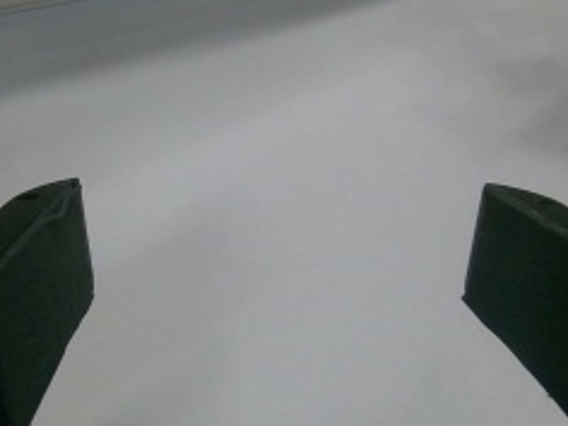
1. Measure how far point [208, 135] and point [56, 205] are from each other.
A. 15.3 cm B. 9.0 cm
A
2. Quick check: how far is point [210, 87] from point [104, 275]?
A. 7.9 cm B. 11.3 cm
B
3. Depth of point [210, 87] from the viewer?
A. 107.0 cm B. 25.3 cm C. 52.1 cm
B
4. Give the depth of point [316, 304] relative to the camera.
A. 21.2 cm B. 32.3 cm C. 49.3 cm
A
5. What's the additional depth of point [208, 135] compared with point [104, 275]?
A. 2.5 cm B. 5.5 cm
B
